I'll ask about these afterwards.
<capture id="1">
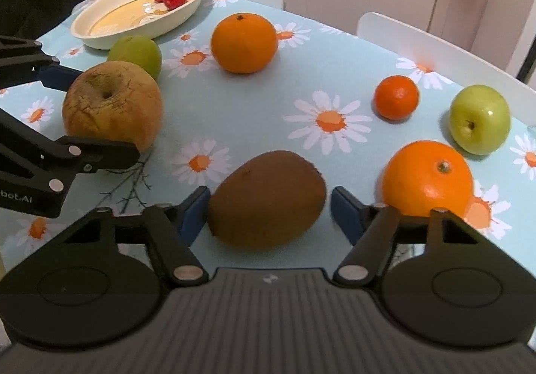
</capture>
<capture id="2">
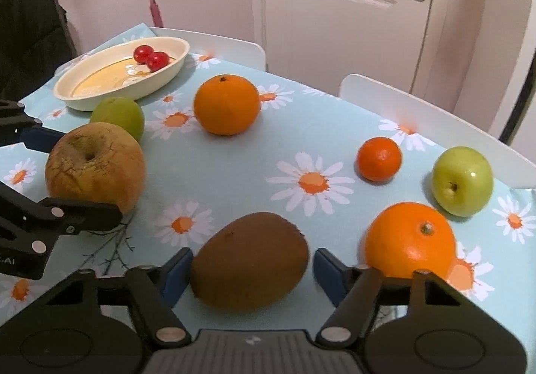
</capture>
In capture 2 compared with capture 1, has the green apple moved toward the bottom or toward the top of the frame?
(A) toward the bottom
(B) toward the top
(A) toward the bottom
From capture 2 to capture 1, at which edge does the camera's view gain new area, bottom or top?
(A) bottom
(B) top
(A) bottom
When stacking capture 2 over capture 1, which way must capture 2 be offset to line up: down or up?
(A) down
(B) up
(B) up
